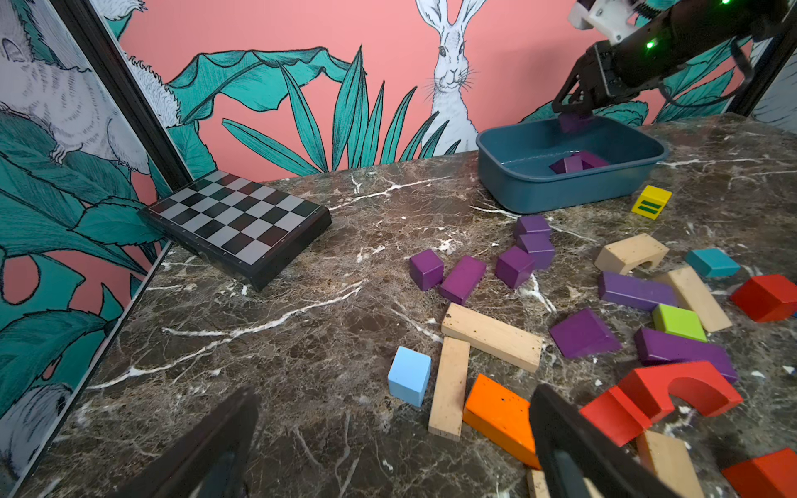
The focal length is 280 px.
- Camera stays still; the yellow cube seen at (654, 198) moves. Right or left to be horizontally centred?
- left
- In this photo, with respect to the yellow cube seen at (654, 198), does the dark blue storage bin seen at (519, 149) appear left or right?
- left
- With the orange block seen at (496, 410) as the reference, is the yellow cube seen at (654, 198) to its left or right in the image?
- right
- Which side of the image would the light blue cube seen at (408, 377) move toward on its way to the yellow cube seen at (654, 198), the left or the right?
- right
